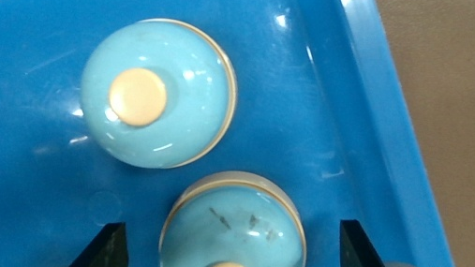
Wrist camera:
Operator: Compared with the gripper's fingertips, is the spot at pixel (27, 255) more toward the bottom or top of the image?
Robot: The spot at pixel (27, 255) is closer to the bottom edge than the gripper's fingertips.
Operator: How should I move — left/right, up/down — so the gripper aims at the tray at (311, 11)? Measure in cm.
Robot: Approximately 3.5 cm right and 9.7 cm up.
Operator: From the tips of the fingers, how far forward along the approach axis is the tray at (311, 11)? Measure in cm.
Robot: Approx. 0.5 cm.
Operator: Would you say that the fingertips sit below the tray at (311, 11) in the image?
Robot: Yes.
